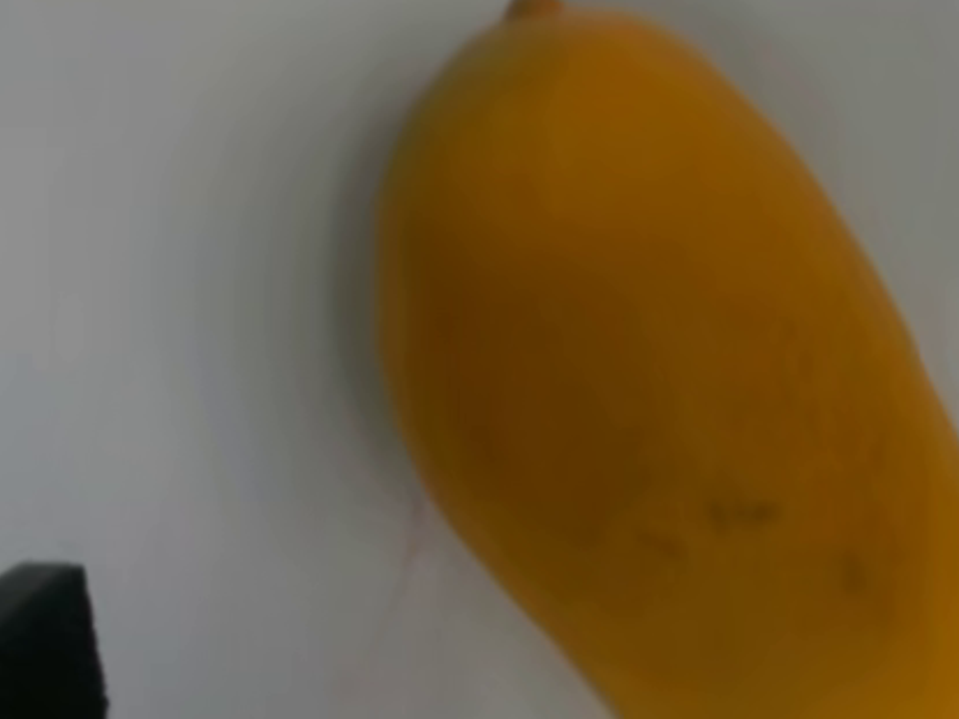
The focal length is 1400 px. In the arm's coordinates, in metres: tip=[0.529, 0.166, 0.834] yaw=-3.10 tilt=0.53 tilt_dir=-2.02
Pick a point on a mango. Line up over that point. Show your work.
Mango: at (671, 435)
Going straight down, the gripper lands at: (510, 588)
Gap right in the image: about 0.015 m
Gap up in the image: about 0.019 m
Image right, in the arm's axes = (cos(yaw), sin(yaw)) = (cos(-3.10), sin(-3.10)) = (-0.999, -0.042)
Image up, in the arm's axes = (-sin(yaw), cos(yaw)) = (0.042, -0.999)
Move = gap right * image right + gap up * image up = 0.015 * (-0.999, -0.042) + 0.019 * (0.042, -0.999) = (-0.014, -0.020) m
Goal = tip + move = (0.529, 0.166) + (-0.014, -0.020) = (0.515, 0.146) m
Distance to move = sqrt((-0.014)^2 + (-0.020)^2) = 0.024 m
Already lined up (within 0.02 m)? 0.024 >= 0.02, so no
